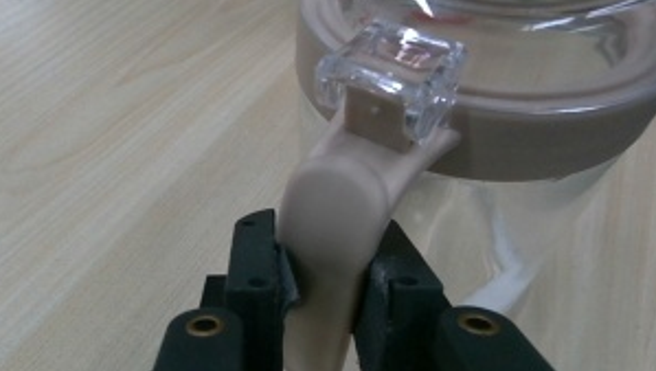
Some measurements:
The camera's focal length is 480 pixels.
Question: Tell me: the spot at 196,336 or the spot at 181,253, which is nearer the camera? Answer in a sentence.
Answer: The spot at 196,336 is closer.

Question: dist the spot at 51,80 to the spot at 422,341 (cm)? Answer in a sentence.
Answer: It comes to 24.2 centimetres.

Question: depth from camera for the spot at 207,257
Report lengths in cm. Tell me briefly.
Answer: Roughly 17.0 centimetres from the viewpoint.

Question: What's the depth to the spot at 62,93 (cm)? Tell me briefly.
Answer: Approximately 23.2 centimetres.

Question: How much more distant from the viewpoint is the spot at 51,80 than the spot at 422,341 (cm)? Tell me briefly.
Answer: Roughly 16.1 centimetres farther from the camera.

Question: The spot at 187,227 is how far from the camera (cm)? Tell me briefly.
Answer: 17.9 centimetres from the camera.

